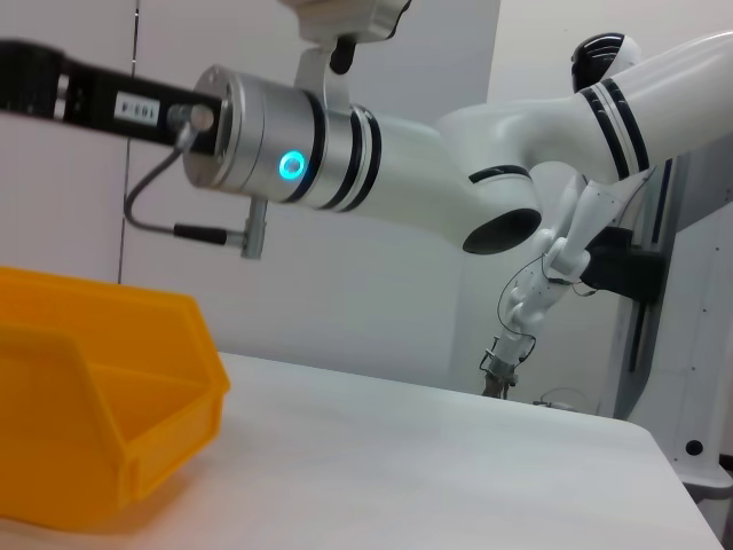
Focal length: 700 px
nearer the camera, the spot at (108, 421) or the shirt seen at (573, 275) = Shirt not visible.
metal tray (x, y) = Not in the image.
